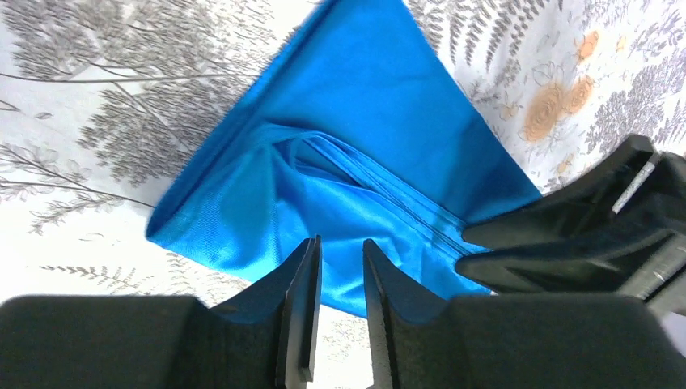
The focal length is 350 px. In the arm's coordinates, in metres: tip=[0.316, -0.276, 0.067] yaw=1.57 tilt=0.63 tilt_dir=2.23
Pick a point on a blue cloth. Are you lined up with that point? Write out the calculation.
Blue cloth: at (353, 154)
Going straight down, the gripper lands at: (300, 200)
Offset right in the picture ≈ 0.034 m
Offset up in the picture ≈ 0.017 m
Picture right, in the arm's axes = (cos(yaw), sin(yaw)) = (cos(1.57), sin(1.57)) = (0.001, 1.000)
Picture up, in the arm's axes = (-sin(yaw), cos(yaw)) = (-1.000, 0.001)
Move = offset right · picture right + offset up · picture up = 0.034 · (0.001, 1.000) + 0.017 · (-1.000, 0.001) = (-0.017, 0.034) m
New position = tip + move = (0.316, -0.276) + (-0.017, 0.034) = (0.299, -0.242) m
Length of the move = √((-0.017)² + 0.034²) = 0.038 m
Lined up (within 0.02 m)? 0.038 ≥ 0.02, so no
